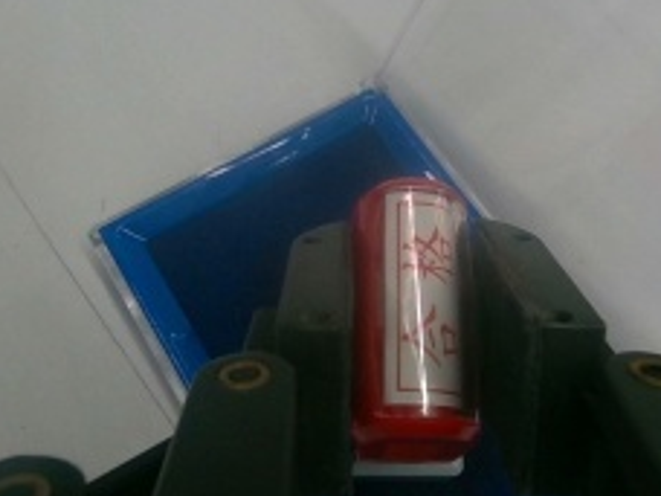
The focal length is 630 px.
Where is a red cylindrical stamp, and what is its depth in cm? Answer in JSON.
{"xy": [413, 413], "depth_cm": 8.3}
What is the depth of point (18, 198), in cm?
17.1
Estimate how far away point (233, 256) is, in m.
0.152
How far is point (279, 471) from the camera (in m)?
0.056
